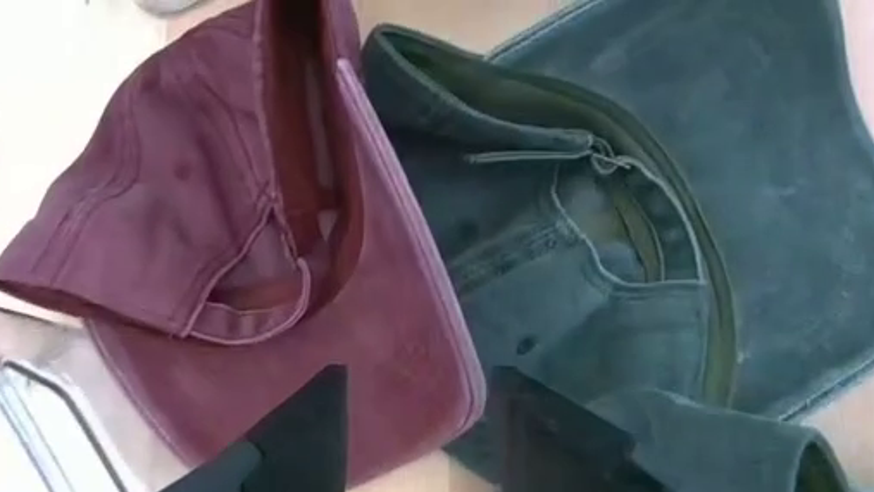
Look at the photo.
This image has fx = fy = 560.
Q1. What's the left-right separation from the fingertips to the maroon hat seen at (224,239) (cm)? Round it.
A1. left 7 cm

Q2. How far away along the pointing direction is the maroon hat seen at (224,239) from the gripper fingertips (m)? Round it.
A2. about 0.15 m

